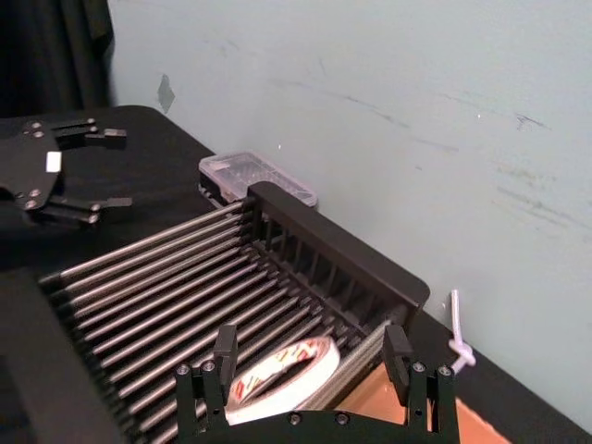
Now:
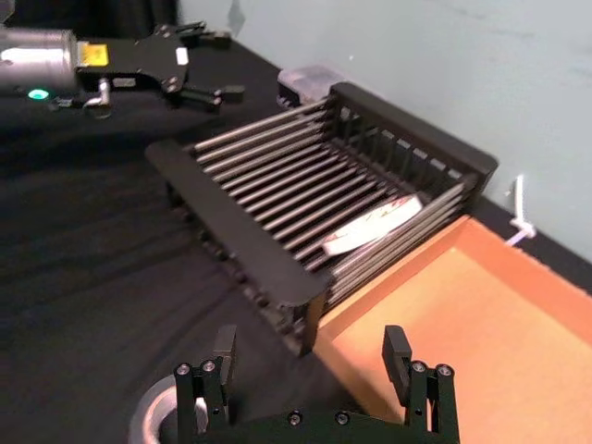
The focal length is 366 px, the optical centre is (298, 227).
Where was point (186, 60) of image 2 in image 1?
[58, 167]
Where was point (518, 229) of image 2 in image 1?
[458, 355]
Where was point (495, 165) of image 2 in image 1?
[426, 294]
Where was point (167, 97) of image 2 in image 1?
[28, 213]
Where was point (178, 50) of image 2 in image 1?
[50, 154]
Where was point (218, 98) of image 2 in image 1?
[96, 214]
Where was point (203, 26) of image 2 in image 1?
[92, 123]
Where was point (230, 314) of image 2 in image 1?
out of view
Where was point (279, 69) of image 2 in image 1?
[206, 153]
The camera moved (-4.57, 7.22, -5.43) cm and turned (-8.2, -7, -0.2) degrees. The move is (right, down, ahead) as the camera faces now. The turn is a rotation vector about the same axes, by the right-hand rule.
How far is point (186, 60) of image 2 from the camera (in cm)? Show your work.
Same point in image 1: (58, 167)
Lens distortion: small
With the camera's turn undone = (58, 167) rotated by (8.2, 7, 0.2) degrees = (111, 117)
Disparity in x = 111 - 186 = -75 px
Pixels from centre = 111 - 298 = -187 px
Depth = (focal length * move right - pixels from centre * move ahead) / disparity = (366 * (-4.57) - (-187) * (-5.43)) / (-75) = (-1672.62 - 1015.41) / (-75) = -2688.03 / (-75) = 35.8 cm
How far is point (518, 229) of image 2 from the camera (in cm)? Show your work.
Same point in image 1: (458, 355)
Lens distortion: small
With the camera's turn undone = (458, 355) rotated by (8.2, 7, 0.2) degrees = (506, 305)
Disparity in y = 305 - 229 = 76 px
Pixels from centre = 305 - 227 = 78 px
Depth = (focal length * move down - pixels from centre * move ahead) / disparity = (366 * 7.22 - 78 * (-5.43)) / 76 = (2642.52 - (-423.54)) / 76 = 3066.06 / 76 = 40.3 cm
